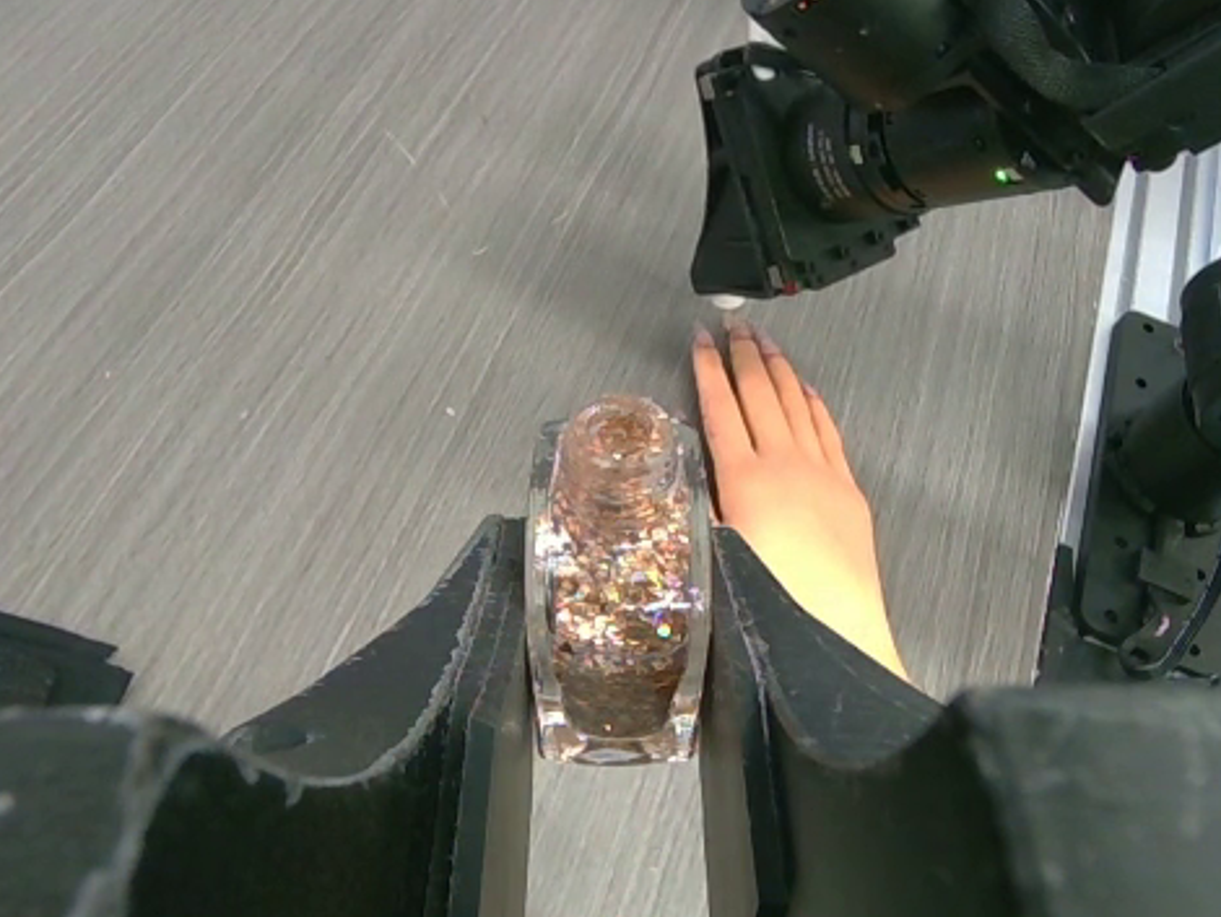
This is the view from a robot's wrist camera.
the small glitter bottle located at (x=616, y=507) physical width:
2.0 centimetres
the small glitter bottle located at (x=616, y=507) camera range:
11.2 centimetres
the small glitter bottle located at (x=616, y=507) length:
4.4 centimetres
